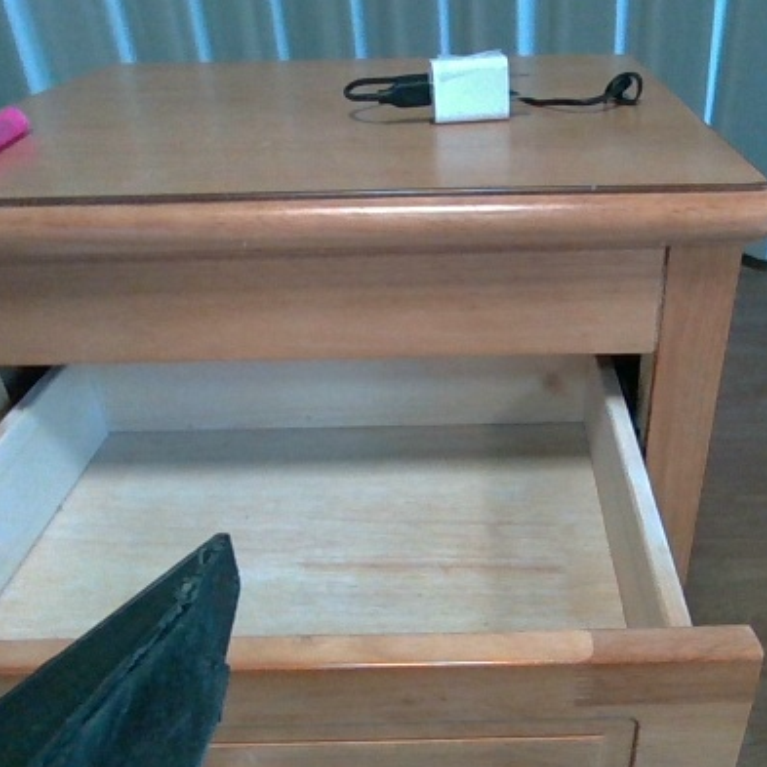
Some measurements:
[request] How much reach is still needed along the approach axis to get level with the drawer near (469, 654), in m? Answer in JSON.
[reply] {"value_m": 0.098}
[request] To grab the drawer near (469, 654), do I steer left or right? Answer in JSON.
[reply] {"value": "left"}
